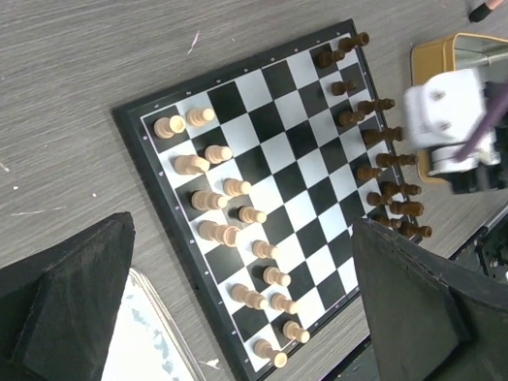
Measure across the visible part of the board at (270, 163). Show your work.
Real size ≈ 27.6 cm
Edge pixels: (231, 65), (332, 316)
Apparent size = sqrt((332 - 231)^2 + (316 - 65)^2) = 271 px
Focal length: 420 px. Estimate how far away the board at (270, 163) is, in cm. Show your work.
Distance = focal length * real size / apparent size = 420 * 27.6 / 271 = 42.8 cm
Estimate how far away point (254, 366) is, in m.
0.389
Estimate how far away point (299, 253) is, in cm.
41.8
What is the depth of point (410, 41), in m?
0.540
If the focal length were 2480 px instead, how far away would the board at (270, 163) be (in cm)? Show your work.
Distance = focal length * real size / apparent size = 2480 * 27.6 / 271 = 252.6 cm
